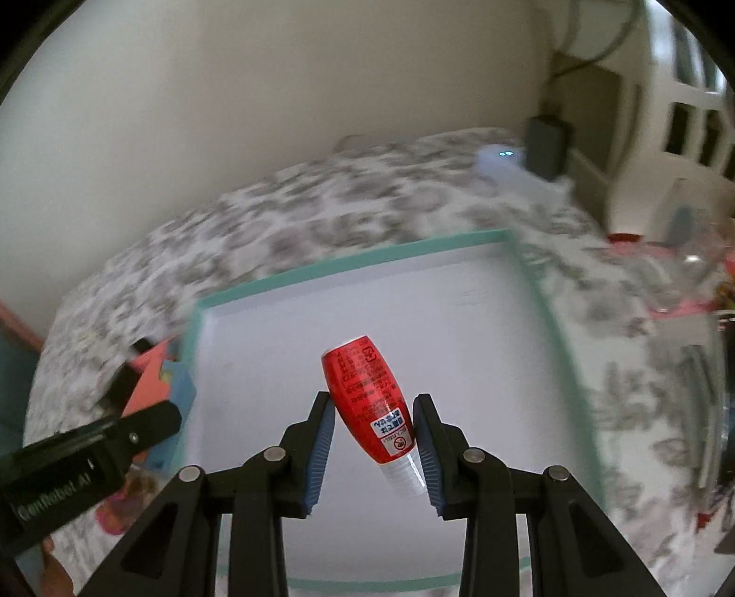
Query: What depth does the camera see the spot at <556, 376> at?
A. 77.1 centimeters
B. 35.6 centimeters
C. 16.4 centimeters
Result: C
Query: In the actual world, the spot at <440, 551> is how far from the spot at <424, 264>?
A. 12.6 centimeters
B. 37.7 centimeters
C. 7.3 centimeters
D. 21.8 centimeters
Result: D
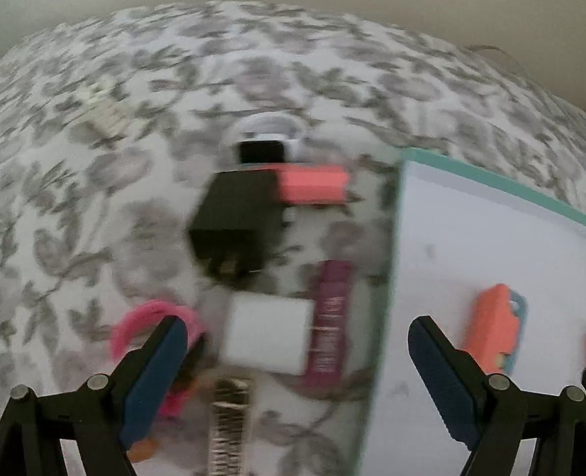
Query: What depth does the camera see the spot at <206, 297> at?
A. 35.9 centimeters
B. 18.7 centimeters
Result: B
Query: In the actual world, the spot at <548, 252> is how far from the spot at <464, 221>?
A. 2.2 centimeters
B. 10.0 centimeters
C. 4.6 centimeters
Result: B
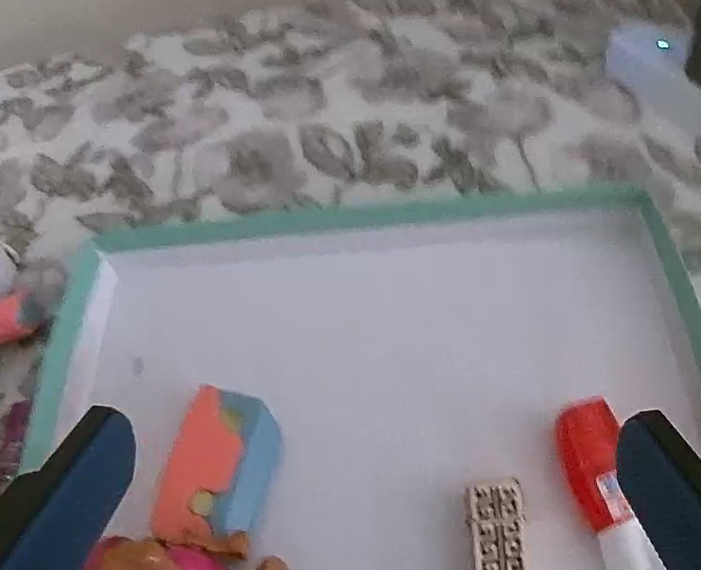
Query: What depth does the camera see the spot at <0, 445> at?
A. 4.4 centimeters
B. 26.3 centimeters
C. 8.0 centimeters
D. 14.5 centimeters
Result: B
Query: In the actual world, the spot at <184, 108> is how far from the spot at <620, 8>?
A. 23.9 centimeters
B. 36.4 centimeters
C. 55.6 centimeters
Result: B
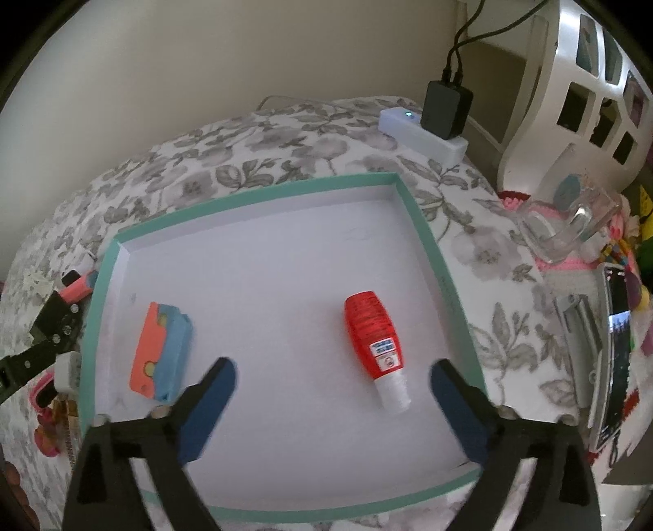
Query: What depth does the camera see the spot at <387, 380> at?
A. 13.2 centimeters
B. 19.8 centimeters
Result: A
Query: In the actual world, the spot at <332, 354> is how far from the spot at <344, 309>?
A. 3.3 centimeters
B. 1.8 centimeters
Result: A
